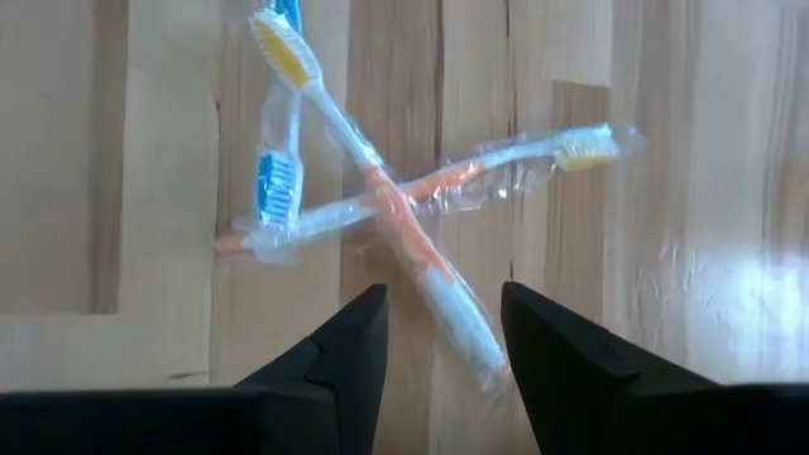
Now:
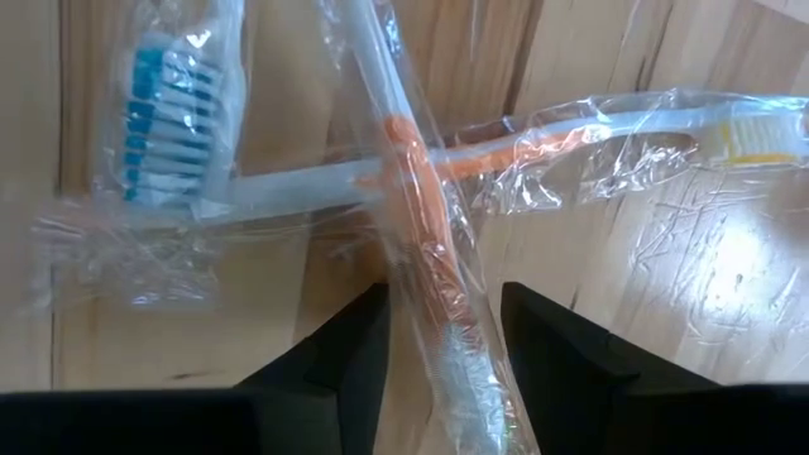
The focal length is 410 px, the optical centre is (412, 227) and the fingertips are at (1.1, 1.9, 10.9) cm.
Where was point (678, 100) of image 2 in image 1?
[528, 139]
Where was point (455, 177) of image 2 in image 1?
[415, 196]
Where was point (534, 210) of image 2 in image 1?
[465, 210]
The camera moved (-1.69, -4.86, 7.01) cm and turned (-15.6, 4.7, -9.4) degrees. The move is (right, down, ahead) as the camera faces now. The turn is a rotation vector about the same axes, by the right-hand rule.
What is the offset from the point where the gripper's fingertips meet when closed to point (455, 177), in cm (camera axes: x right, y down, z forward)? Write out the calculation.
Match in image 1: (415, 196)
Lens distortion: small
With the camera's turn undone = (415, 196) rotated by (15.6, -4.7, 9.4) degrees = (395, 77)
Shift in y = 77 − 177 = -100 px
Pixels from centre = 77 − 227 = -150 px
Depth = (focal length × move down − pixels from centre × move ahead) / shift = (410 × (-4.86) − (-150) × 7.01) / (-100) = (-1992.6 − (-1051.5)) / (-100) = -941.1 / (-100) = 9.4 cm
Right of the camera = (x − centre x) × depth / focal length = (455 − 412) × 9.4 / 410 = 1.0 cm
Down from the camera = (y − centre y) × depth / focal length = (177 − 227) × 9.4 / 410 = -1.1 cm
Offset = (right, down, depth) − fingertips = (1.0, -1.1, 9.4) − (1.1, 1.9, 10.9) = (-0.1, -3.0, -1.5) cm
Is that point where the fingertips would close? no
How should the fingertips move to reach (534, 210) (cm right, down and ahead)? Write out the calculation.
Match in image 1: (465, 210)
Lens distortion: small
With the camera's turn undone = (465, 210) rotated by (15.6, -4.7, 9.4) degrees = (444, 102)
Shift in y = 102 − 210 = -108 px
Pixels from centre = 102 − 227 = -125 px
Depth = (focal length × move down − pixels from centre × move ahead) / shift = (410 × (-4.86) − (-125) × 7.01) / (-108) = (-1992.6 − (-876.25)) / (-108) = -1116.35 / (-108) = 10.3 cm
Right of the camera = (x − centre x) × depth / focal length = (534 − 412) × 10.3 / 410 = 3.1 cm
Down from the camera = (y − centre y) × depth / focal length = (210 − 227) × 10.3 / 410 = -0.4 cm
Offset = (right, down, depth) − fingertips = (3.1, -0.4, 10.3) − (1.1, 1.9, 10.9) = (2.0, -2.3, -0.6) cm
Is that point where the fingertips would close? no
